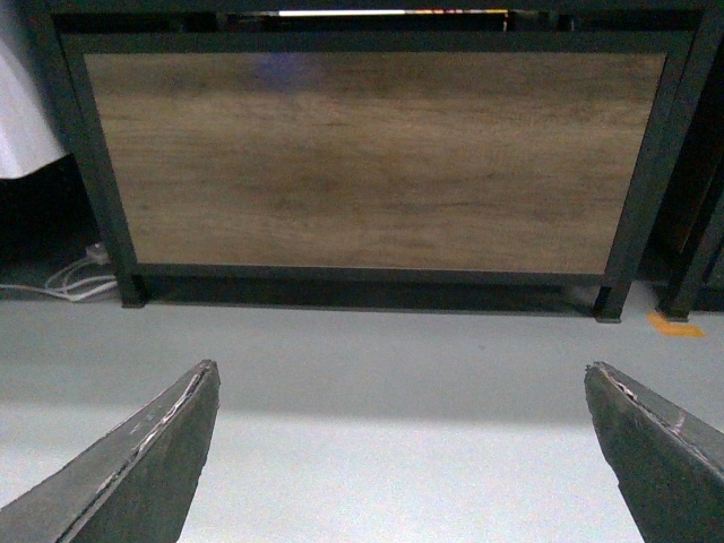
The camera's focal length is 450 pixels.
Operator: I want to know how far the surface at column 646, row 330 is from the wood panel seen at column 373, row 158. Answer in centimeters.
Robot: That's roughly 68.0 centimeters.
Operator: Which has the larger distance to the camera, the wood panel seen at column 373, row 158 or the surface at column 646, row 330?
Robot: the surface at column 646, row 330
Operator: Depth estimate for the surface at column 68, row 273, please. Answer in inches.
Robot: Approximately 46.5 inches.
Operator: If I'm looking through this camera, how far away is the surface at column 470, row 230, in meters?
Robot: 0.869 meters, roughly.
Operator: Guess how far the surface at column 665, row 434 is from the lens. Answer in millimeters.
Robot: About 76 millimeters.
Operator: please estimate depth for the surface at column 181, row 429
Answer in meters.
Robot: 0.082 meters, roughly.
